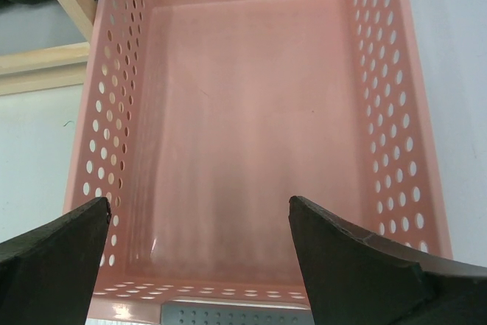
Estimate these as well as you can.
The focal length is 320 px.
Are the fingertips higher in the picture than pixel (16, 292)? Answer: yes
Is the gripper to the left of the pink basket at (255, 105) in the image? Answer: yes
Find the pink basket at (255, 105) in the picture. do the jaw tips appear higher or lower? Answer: lower
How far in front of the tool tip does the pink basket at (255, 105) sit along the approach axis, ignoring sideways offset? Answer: 138 millimetres
